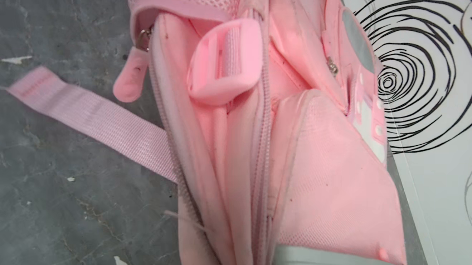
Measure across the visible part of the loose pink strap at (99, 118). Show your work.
True size ≈ 3.0 cm
Endpoints: (90, 136), (109, 100)
Size in the image = √((109 - 90)² + (136 - 100)²) = 41 px
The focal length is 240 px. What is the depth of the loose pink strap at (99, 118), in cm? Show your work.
Distance from the camera = focal length · true size / size in the image = 240 · 3.0 / 41 = 17.6 cm
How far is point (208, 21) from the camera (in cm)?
10.8
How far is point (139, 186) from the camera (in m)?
0.19
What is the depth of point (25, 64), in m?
0.16
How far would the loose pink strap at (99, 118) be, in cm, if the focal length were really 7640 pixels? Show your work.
Distance from the camera = focal length · true size / size in the image = 7640 · 3.0 / 41 = 559.0 cm
